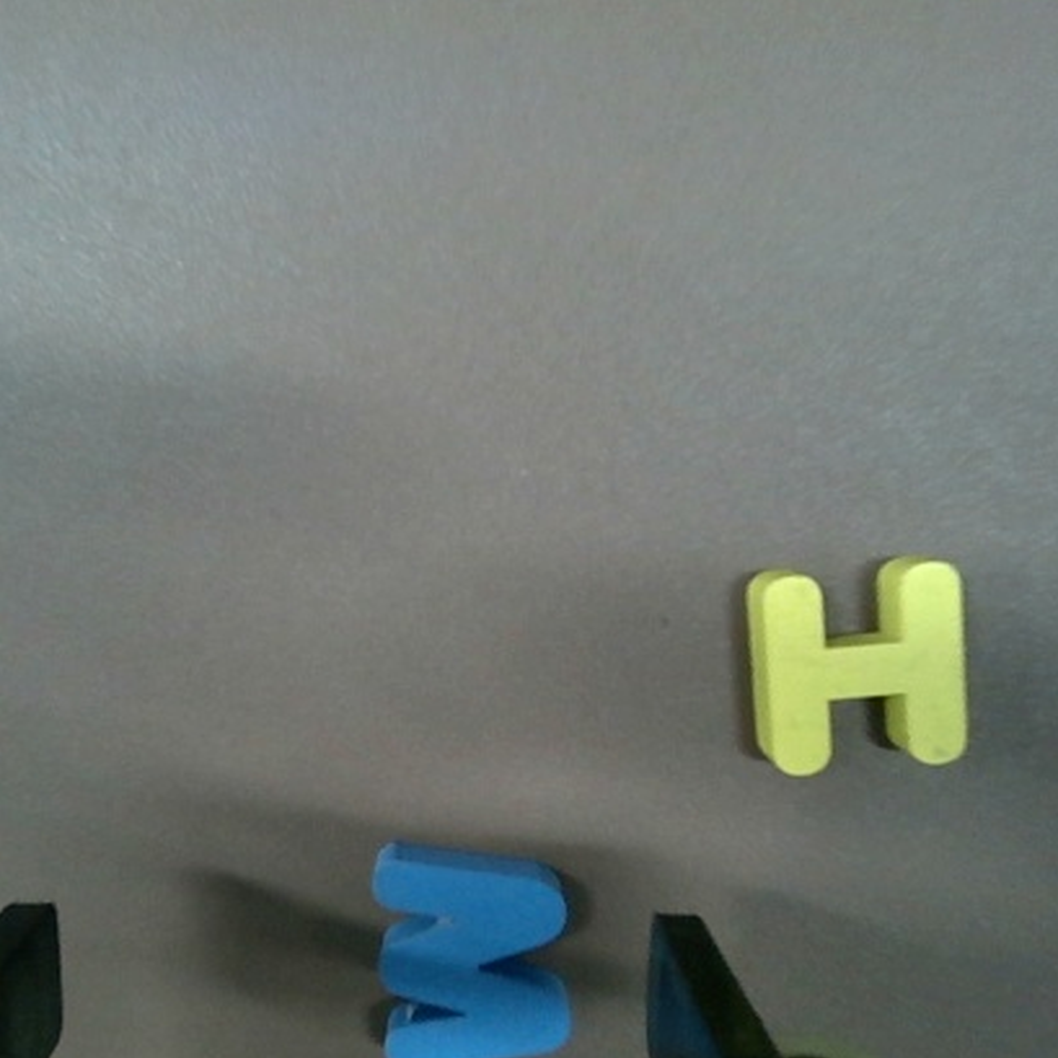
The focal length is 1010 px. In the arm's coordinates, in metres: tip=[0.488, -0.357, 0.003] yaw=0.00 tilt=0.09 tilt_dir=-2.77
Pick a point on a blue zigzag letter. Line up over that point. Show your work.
Blue zigzag letter: at (477, 1004)
Spot straight below the gripper: (363, 936)
Error right in the image ≈ 0.019 m
Error up in the image ≈ -0.009 m
Image right, in the arm's axes = (cos(yaw), sin(yaw)) = (cos(0.00), sin(0.00)) = (1.000, 0.000)
Image up, in the arm's axes = (-sin(yaw), cos(yaw)) = (0.000, 1.000)
Move = error right · image right + error up · image up = 0.019 · (1.000, 0.000) + (-0.009) · (0.000, 1.000) = (0.019, -0.009) m
Target = tip + move = (0.488, -0.357) + (0.019, -0.009) = (0.507, -0.366) m
Distance to move = √(0.019² + (-0.009)²) = 0.021 m
Lined up to begin with (within 0.02 m)? 0.021 ≥ 0.02, so no
